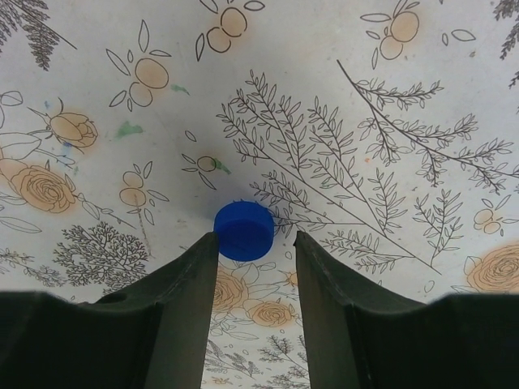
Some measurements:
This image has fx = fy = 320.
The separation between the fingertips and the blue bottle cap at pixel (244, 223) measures 1.0 centimetres.
